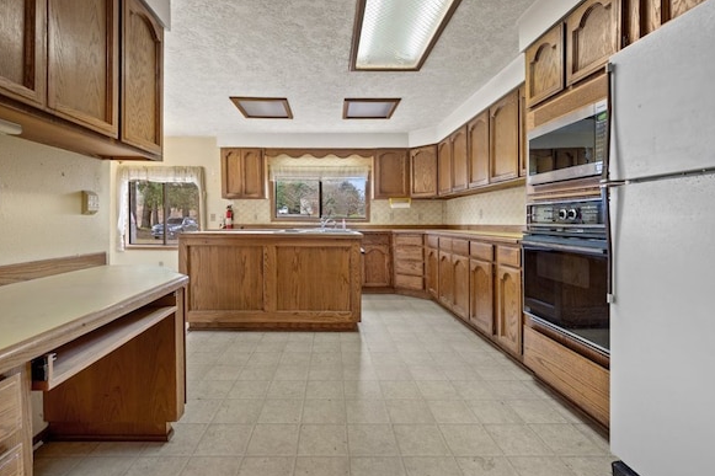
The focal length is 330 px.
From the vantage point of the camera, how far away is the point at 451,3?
6.64 feet

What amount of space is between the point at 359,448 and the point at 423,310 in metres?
2.57

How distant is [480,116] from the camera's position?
136 inches

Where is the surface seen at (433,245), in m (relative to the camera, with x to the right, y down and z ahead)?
(0.96, 0.09, 4.26)

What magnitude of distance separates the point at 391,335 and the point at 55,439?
2.36m

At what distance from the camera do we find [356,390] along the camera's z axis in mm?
2092

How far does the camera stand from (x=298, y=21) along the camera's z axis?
2.20 m

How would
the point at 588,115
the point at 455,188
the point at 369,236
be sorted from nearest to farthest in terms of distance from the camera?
the point at 588,115 < the point at 455,188 < the point at 369,236

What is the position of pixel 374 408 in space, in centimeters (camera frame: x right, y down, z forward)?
(9, 96, 189)

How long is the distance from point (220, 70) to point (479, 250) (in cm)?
281

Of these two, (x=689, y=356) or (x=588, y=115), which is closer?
(x=689, y=356)

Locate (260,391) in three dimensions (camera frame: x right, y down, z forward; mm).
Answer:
(-606, 949, 2054)

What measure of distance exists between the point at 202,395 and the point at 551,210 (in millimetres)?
2334

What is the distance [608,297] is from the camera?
143 centimetres

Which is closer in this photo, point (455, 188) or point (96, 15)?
point (96, 15)

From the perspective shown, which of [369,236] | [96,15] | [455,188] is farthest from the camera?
[369,236]

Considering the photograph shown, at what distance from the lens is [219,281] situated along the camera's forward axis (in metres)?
3.13

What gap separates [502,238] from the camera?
8.84 feet

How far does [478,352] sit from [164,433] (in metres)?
2.23

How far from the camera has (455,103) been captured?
382 cm

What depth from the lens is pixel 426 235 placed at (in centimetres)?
453

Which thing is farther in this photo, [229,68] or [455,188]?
[455,188]

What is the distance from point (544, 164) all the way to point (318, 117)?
2.93 m
